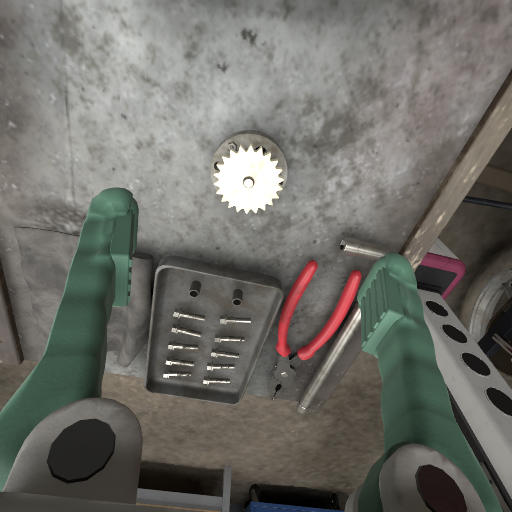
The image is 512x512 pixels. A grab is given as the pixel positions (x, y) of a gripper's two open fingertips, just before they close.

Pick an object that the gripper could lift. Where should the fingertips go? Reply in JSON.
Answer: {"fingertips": [[228, 343], [234, 325]]}

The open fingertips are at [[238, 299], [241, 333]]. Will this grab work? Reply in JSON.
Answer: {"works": false, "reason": "blocked"}

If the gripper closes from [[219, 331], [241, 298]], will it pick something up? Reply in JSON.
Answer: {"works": false, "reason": "blocked"}

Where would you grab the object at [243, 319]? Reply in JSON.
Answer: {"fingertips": [[233, 325], [237, 304]]}

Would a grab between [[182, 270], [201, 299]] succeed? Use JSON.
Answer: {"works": true}

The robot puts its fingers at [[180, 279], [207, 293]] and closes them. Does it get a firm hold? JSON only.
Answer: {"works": true}

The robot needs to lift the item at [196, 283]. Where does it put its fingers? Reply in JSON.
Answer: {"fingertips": [[183, 273], [203, 296]]}

